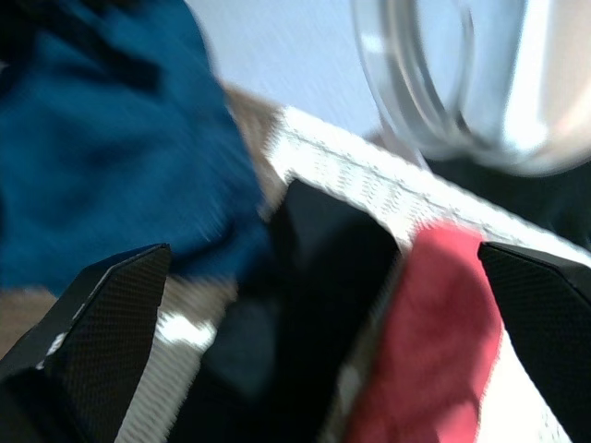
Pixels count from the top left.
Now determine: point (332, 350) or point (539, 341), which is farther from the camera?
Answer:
point (332, 350)
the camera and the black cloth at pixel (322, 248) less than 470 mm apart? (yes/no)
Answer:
yes
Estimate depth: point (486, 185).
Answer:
about 289 mm
